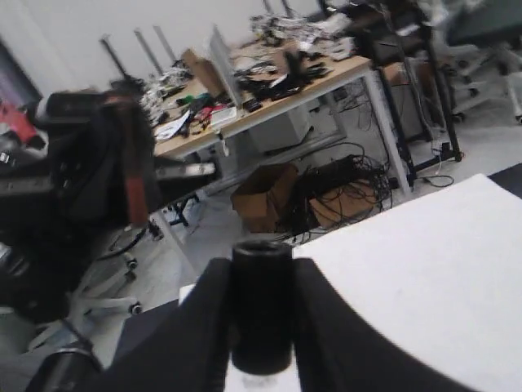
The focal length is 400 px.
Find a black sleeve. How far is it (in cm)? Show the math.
Position in the image: (261, 314)
Endpoints: (261, 240), (265, 374)
Size in pixels = √((265 − 261)² + (374 − 240)²) = 134 px
Actual size ≈ 3.5 cm
Depth = focal length × actual size / size in pixels = 400 × 3.5 / 134 = 10.4 cm
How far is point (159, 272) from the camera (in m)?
2.428
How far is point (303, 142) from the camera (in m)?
3.194
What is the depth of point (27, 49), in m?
3.946
